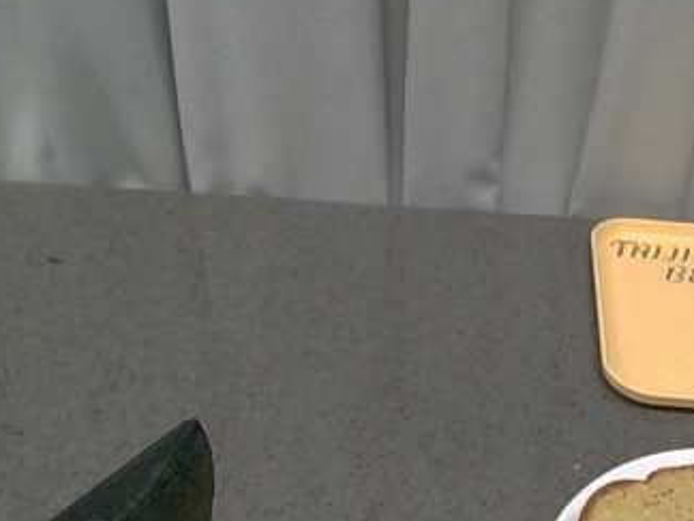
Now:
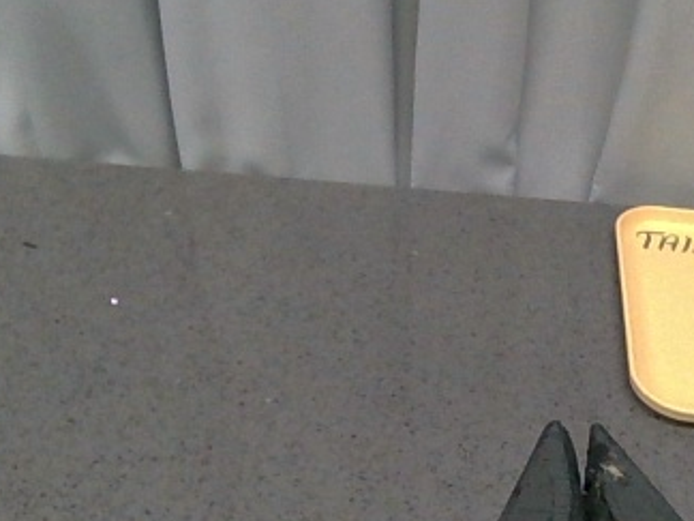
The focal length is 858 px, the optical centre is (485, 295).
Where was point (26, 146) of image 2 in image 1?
[48, 174]
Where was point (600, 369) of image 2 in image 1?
[576, 361]
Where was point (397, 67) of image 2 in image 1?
[388, 94]
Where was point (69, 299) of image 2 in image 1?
[92, 307]
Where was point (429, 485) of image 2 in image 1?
[421, 461]
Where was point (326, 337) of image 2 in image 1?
[327, 337]
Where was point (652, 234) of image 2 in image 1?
[625, 244]
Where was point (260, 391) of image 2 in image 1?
[267, 384]
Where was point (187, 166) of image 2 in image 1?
[196, 189]
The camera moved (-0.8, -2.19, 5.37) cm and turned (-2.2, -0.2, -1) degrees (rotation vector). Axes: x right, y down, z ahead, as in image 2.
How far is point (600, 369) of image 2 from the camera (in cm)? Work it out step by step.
Match in image 1: (576, 361)
Lens distortion: small
Without the rotation = (576, 361) rotated by (2.2, 0.2, 1) degrees = (578, 330)
Disparity in y = 330 - 369 = -39 px
Pixels from centre = 330 - 295 = 35 px
Depth = (focal length * move down - pixels from centre * move ahead) / disparity = (858 * (-2.19) - 35 * 5.37) / (-39) = (-1879.02 - 187.95) / (-39) = -2066.97 / (-39) = 53.0 cm
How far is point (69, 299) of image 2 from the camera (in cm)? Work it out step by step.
Match in image 1: (92, 307)
Lens distortion: small
Without the rotation = (92, 307) rotated by (2.2, 0.2, 1) degrees = (96, 267)
Disparity in y = 267 - 299 = -32 px
Pixels from centre = 267 - 295 = -28 px
Depth = (focal length * move down - pixels from centre * move ahead) / disparity = (858 * (-2.19) - (-28) * 5.37) / (-32) = (-1879.02 - (-150.36)) / (-32) = -1728.66 / (-32) = 54.0 cm
